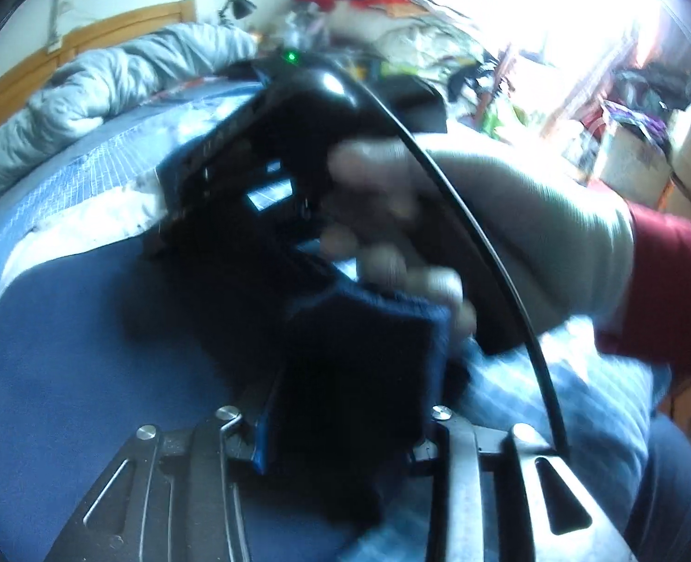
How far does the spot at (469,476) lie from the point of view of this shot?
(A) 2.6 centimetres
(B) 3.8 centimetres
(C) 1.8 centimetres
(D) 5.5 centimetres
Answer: D
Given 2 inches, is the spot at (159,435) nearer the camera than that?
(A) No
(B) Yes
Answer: A
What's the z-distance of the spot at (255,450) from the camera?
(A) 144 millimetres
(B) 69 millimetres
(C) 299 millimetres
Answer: B
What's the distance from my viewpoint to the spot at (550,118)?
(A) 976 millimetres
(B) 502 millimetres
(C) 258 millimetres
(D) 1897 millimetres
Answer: A
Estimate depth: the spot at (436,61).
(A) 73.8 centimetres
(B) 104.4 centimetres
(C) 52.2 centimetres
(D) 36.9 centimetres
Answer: B
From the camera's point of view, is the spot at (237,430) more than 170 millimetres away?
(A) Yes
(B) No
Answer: B
